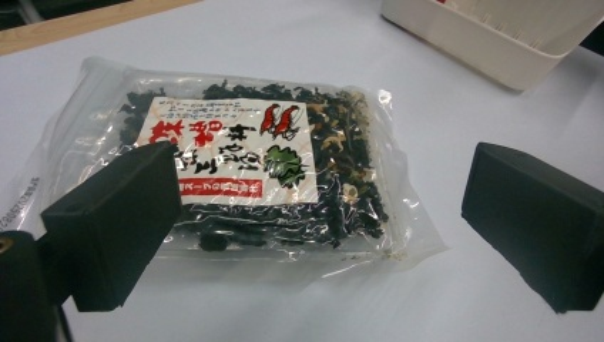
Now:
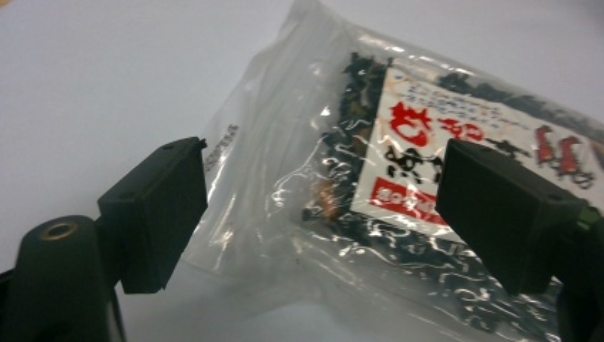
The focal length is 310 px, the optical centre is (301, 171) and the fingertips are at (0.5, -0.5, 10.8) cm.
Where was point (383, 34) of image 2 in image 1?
[157, 70]
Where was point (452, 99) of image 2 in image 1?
[205, 105]
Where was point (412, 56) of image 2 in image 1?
[179, 81]
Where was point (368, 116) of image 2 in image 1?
[134, 139]
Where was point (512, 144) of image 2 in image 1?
[243, 125]
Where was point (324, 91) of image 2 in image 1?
[103, 130]
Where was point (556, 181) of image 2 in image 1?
[270, 142]
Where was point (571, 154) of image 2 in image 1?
[289, 118]
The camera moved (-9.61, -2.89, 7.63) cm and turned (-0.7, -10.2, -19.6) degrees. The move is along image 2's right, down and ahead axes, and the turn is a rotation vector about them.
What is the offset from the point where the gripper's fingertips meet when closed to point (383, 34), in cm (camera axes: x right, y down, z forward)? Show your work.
Same point in image 1: (157, 70)
Lens distortion: small
With the camera's turn undone = (157, 70) rotated by (0.7, 10.2, 19.6) degrees = (258, 40)
Shift in x = 258 − 383 = -125 px
Pixels from centre = 258 − 301 = -43 px
Depth = (focal length × move right − pixels from centre × move ahead) / shift = (310 × (-9.61) − (-43) × 7.63) / (-125) = (-2979.1 − (-328.09)) / (-125) = -2651.01 / (-125) = 21.2 cm
Right of the camera = (x − centre x) × depth / focal length = (383 − 301) × 21.2 / 310 = 5.6 cm
Down from the camera = (y − centre y) × depth / focal length = (34 − 171) × 21.2 / 310 = -9.4 cm
Offset = (right, down, depth) − fingertips = (5.6, -9.4, 21.2) − (0.5, -0.5, 10.8) = (5.1, -8.9, 10.4) cm
Between the fingers? no
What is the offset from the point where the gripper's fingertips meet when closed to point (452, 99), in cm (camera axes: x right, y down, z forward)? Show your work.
Same point in image 1: (205, 105)
Lens distortion: small
With the camera's turn undone = (205, 105) rotated by (0.7, 10.2, 19.6) degrees = (289, 85)
Shift in x = 289 − 452 = -163 px
Pixels from centre = 289 − 301 = -12 px
Depth = (focal length × move right − pixels from centre × move ahead) / shift = (310 × (-9.61) − (-12) × 7.63) / (-163) = (-2979.1 − (-91.56)) / (-163) = -2887.54 / (-163) = 17.7 cm
Right of the camera = (x − centre x) × depth / focal length = (452 − 301) × 17.7 / 310 = 8.6 cm
Down from the camera = (y − centre y) × depth / focal length = (99 − 171) × 17.7 / 310 = -4.1 cm
Offset = (right, down, depth) − fingertips = (8.6, -4.1, 17.7) − (0.5, -0.5, 10.8) = (8.1, -3.6, 6.9) cm
Between the fingers? no
